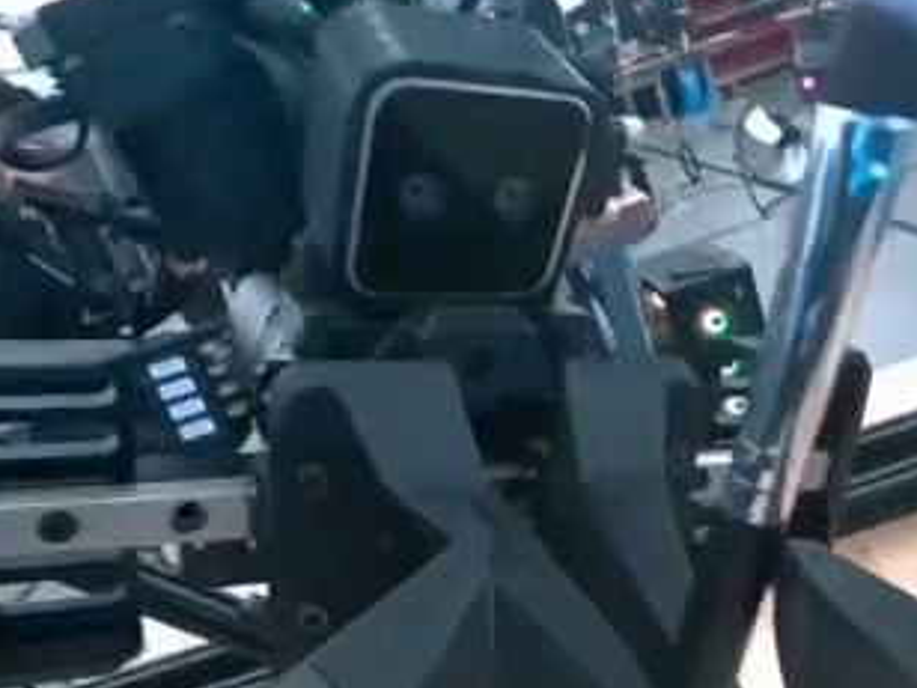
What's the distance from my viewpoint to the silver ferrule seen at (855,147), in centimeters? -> 8.5
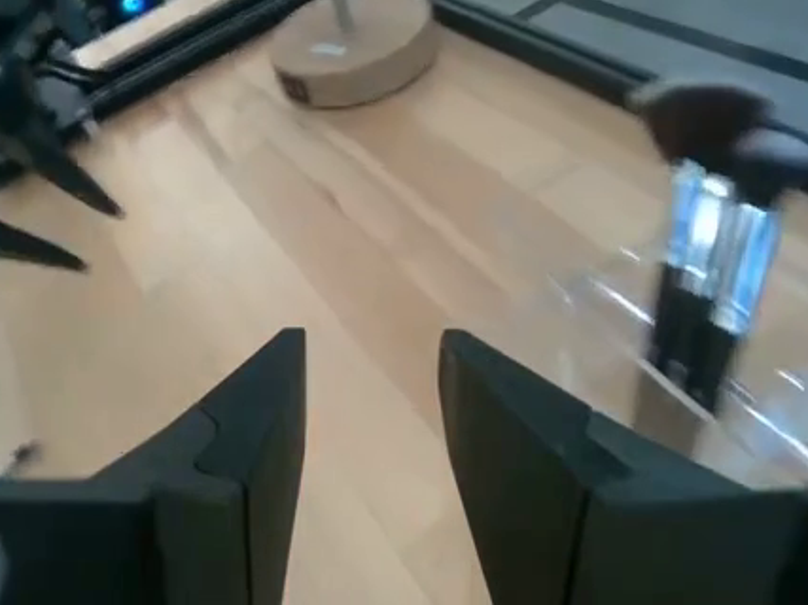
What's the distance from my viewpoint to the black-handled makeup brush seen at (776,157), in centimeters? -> 20.6
